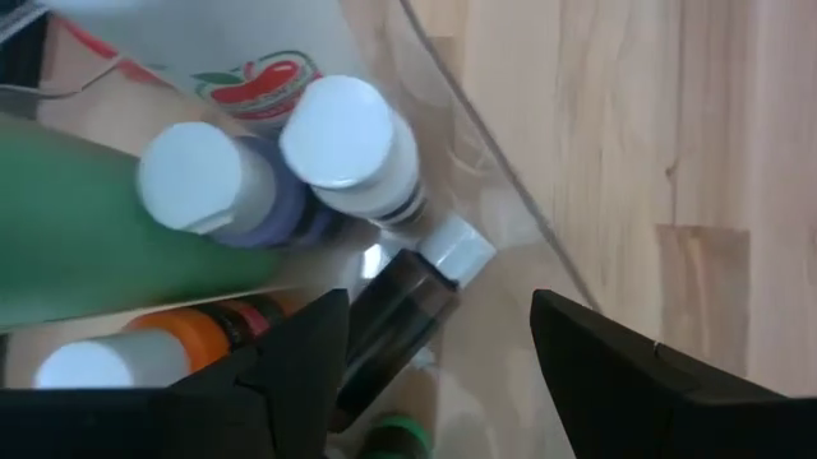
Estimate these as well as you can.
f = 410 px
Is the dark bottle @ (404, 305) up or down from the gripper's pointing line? down
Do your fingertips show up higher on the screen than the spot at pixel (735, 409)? yes
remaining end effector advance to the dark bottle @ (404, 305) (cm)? 4.0 cm
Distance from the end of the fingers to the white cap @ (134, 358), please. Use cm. 7.9 cm
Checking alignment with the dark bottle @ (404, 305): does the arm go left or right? left
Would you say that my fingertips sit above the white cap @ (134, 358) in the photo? yes
